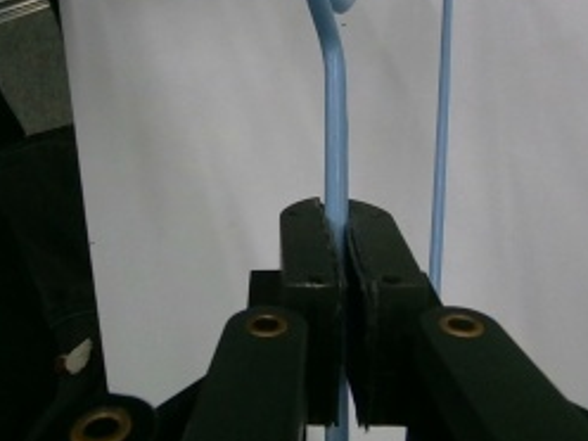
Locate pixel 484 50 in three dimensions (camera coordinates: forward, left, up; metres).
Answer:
(0.279, -0.104, 0.092)

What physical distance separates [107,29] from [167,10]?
0.04 m

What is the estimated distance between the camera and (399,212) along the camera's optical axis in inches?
9.71

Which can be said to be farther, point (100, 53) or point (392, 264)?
point (100, 53)

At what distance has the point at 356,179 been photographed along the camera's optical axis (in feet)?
0.84

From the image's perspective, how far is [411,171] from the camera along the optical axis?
0.25 metres

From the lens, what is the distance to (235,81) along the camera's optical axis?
29.1cm

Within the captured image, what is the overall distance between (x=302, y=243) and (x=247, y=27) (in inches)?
9.86

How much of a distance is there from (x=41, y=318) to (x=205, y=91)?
0.16m

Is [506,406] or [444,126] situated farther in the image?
[444,126]

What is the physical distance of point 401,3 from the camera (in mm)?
301

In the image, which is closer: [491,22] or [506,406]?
[506,406]

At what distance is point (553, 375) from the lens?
209mm

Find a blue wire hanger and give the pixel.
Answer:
(330, 105)

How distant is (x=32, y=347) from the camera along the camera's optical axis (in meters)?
0.27

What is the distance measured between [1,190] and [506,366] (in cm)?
32.8

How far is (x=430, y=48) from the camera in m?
0.28

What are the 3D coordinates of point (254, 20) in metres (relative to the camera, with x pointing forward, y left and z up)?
(0.309, 0.024, 0.121)
